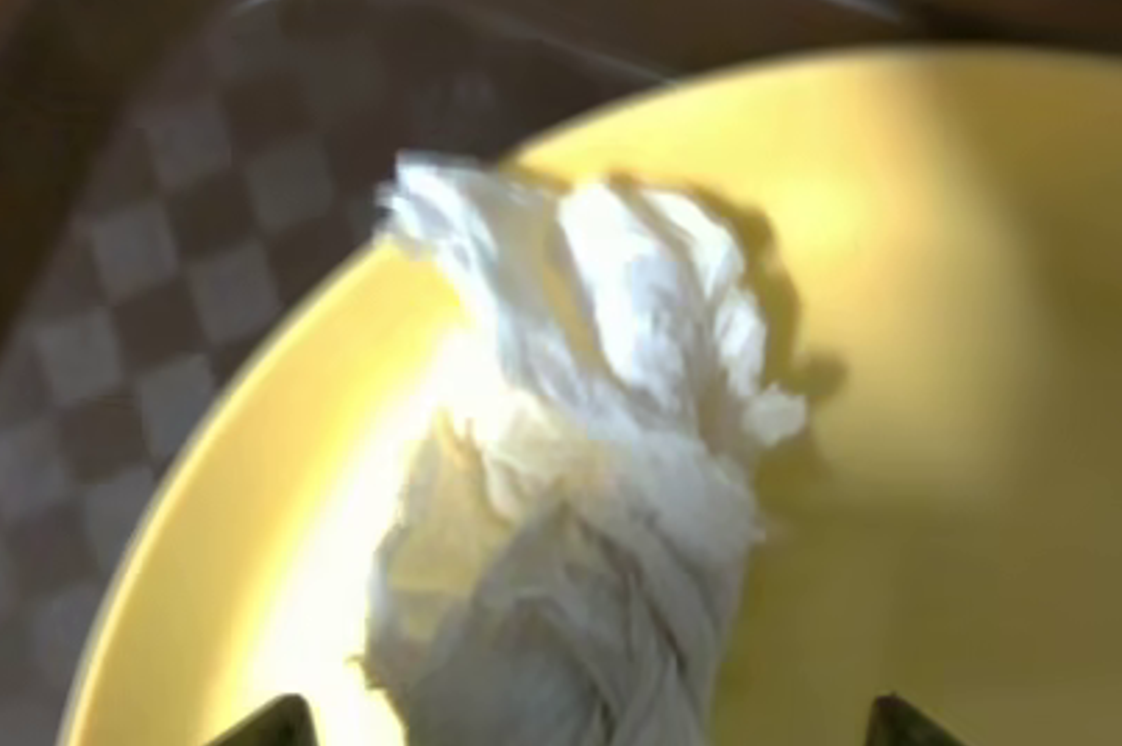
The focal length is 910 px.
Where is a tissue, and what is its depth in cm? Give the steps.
Position in the image: (566, 546)
Edges: (379, 549), (743, 567)
Size in the image = sqrt((743 - 379)^2 + (567 - 549)^2) = 364 px
True size: about 3.9 cm
Distance from the camera = focal length * true size / size in the image = 910 * 3.9 / 364 = 9.8 cm
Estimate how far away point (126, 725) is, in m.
0.105
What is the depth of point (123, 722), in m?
0.105
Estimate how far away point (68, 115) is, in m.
0.135
